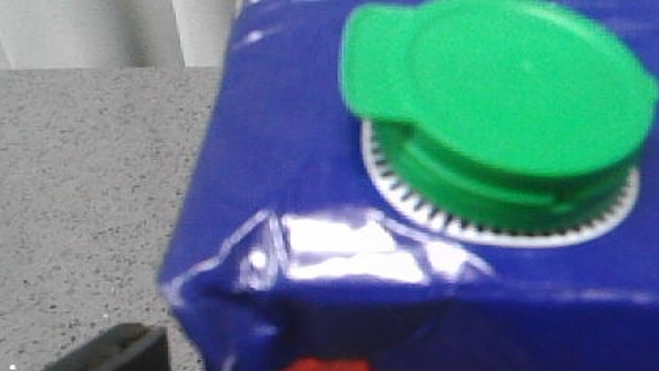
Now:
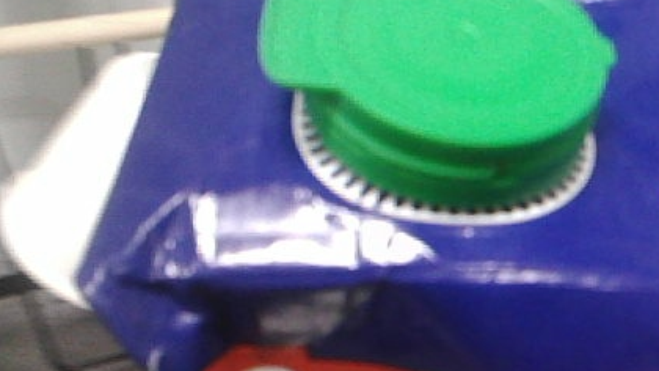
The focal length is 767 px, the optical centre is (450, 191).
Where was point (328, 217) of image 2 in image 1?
moved
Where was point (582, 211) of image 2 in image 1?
moved
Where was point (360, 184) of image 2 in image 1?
moved
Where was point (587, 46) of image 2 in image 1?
moved
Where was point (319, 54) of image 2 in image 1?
moved
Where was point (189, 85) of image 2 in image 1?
moved
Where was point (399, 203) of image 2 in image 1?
moved
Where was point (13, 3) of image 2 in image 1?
out of view
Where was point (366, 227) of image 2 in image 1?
moved
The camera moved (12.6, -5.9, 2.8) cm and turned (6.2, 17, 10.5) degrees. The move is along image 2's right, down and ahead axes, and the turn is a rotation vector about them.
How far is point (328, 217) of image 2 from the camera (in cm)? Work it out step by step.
Same point in image 1: it moved, so can't triangulate
Estimated depth ≈ 6.2 cm
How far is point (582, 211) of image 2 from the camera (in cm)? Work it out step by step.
Same point in image 1: it moved, so can't triangulate
Estimated depth ≈ 6.3 cm
